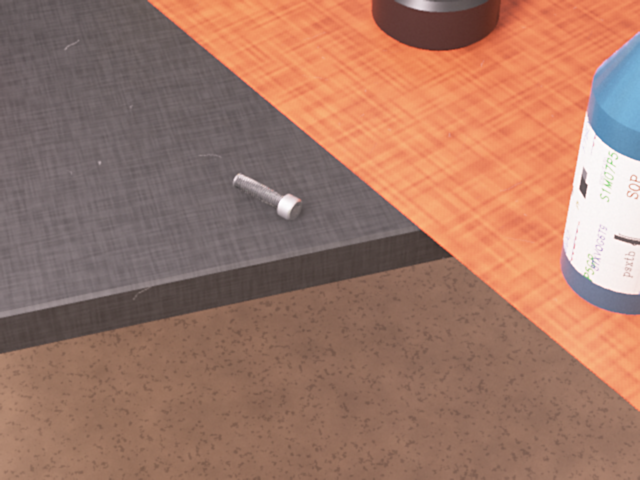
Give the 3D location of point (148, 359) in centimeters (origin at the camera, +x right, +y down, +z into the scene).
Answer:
(-20.5, 14.3, 166.0)

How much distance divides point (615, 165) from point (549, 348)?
1080mm

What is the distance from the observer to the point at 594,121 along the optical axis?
0.621m

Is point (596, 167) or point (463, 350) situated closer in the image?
point (596, 167)

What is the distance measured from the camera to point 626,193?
24.60 inches

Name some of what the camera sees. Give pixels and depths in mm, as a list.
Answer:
- bolt (270, 197): 722 mm

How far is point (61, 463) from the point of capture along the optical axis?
155.1 centimetres

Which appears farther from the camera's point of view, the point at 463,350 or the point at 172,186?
the point at 463,350

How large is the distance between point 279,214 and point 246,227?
0.018 meters

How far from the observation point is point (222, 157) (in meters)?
0.757

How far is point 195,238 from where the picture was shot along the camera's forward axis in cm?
71.2

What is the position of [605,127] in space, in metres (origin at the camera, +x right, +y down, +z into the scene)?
(0.126, -0.050, 0.613)

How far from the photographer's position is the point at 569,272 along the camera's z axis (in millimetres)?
685

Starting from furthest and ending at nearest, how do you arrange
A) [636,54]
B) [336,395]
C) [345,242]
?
[336,395] → [345,242] → [636,54]

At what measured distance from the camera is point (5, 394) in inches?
63.82

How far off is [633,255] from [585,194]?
0.119 ft

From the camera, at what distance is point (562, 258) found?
693mm

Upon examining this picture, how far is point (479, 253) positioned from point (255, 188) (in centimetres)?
12.1
